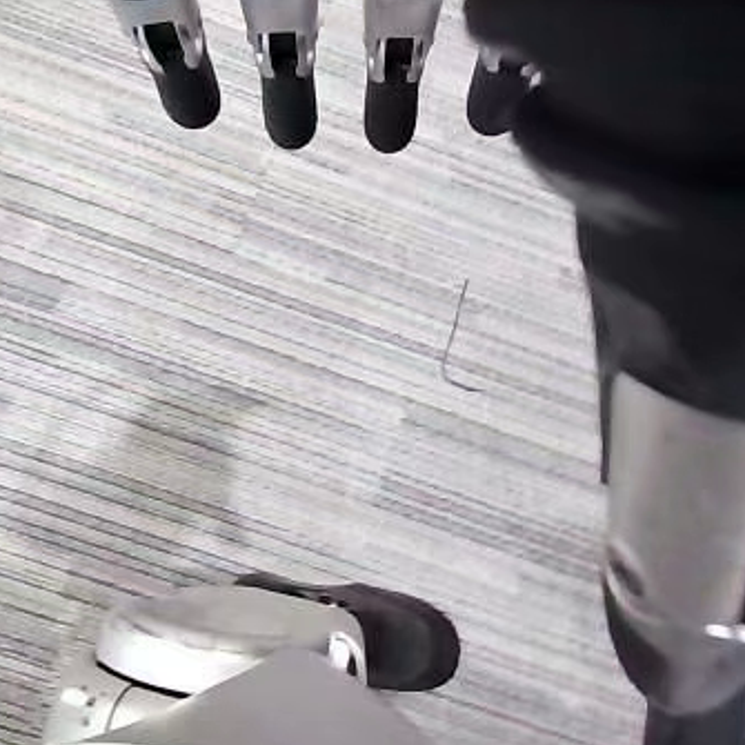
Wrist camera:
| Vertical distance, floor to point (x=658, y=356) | 20 in. |
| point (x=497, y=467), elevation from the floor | 0 in. |
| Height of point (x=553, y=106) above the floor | 20 in. |
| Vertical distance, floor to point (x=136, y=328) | 0 in. |
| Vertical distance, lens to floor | 23 in. |
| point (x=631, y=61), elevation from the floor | 21 in. |
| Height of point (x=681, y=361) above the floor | 20 in. |
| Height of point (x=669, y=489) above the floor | 20 in. |
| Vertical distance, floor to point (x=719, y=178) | 21 in. |
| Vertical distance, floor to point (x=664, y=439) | 20 in. |
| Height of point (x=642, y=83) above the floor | 21 in. |
